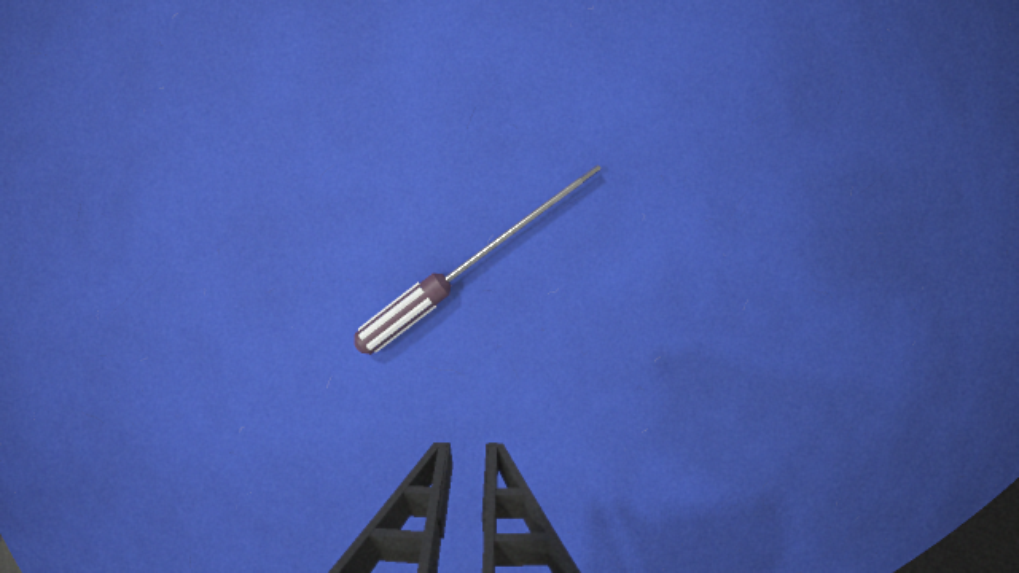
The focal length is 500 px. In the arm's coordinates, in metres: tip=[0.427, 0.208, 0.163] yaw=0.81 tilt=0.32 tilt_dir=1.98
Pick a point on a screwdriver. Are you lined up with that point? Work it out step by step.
Screwdriver: at (438, 287)
Going straight down, the gripper lands at: (458, 329)
Gap right in the image ≈ -0.008 m
Gap up in the image ≈ 0.020 m
Image right, in the arm's axes = (cos(yaw), sin(yaw)) = (cos(0.81), sin(0.81)) = (0.689, 0.724)
Image up, in the arm's axes = (-sin(yaw), cos(yaw)) = (-0.724, 0.689)
Move = gap right · image right + gap up · image up = -0.008 · (0.689, 0.724) + 0.020 · (-0.724, 0.689) = (-0.020, 0.008) m
Target = tip + move = (0.427, 0.208) + (-0.020, 0.008) = (0.407, 0.216) m
Distance to move = √((-0.020)² + 0.008²) = 0.022 m
Lined up (within 0.02 m)? 0.022 ≥ 0.02, so no
